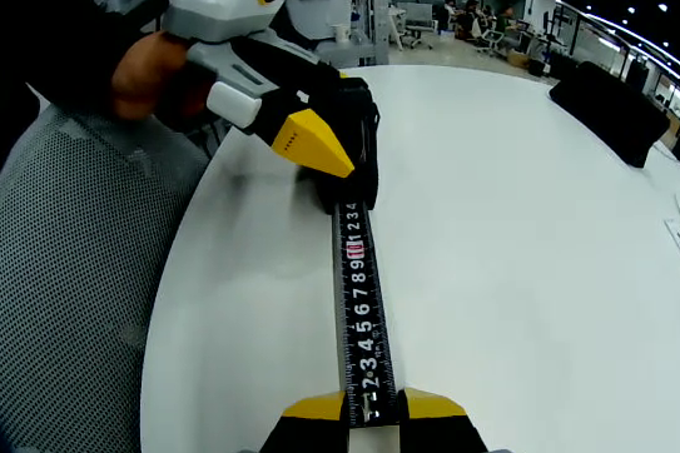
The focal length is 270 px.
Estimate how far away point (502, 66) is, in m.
2.417
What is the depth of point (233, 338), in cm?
14.6
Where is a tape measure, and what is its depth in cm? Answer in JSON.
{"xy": [368, 373], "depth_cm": 11.8}
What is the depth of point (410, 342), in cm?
14.1
